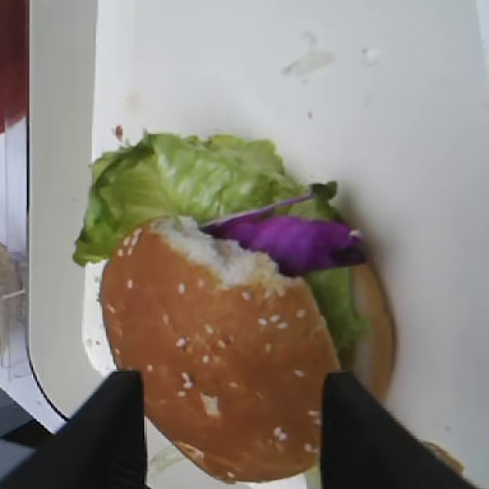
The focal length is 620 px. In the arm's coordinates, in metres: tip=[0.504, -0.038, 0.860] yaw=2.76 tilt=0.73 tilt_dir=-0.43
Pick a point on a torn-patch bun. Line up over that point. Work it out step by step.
Torn-patch bun: pixel (226, 338)
Going straight down, the gripper lands at: (428, 291)
Offset right in the image ~ -0.021 m
Offset up in the image ~ 0.001 m
Image right, in the arm's axes = (cos(yaw), sin(yaw)) = (cos(2.76), sin(2.76)) = (-0.928, 0.372)
Image up, in the arm's axes = (-sin(yaw), cos(yaw)) = (-0.372, -0.928)
Move = offset right * image right + offset up * image up = -0.021 * (-0.928, 0.372) + 0.001 * (-0.372, -0.928) = (0.019, -0.009) m
Goal = tip + move = (0.504, -0.038) + (0.019, -0.009) = (0.523, -0.047) m
Distance to move = sqrt(0.019**2 + (-0.009)**2) = 0.021 m
Lined up before the move (within 0.02 m)? 0.021 >= 0.02, so no
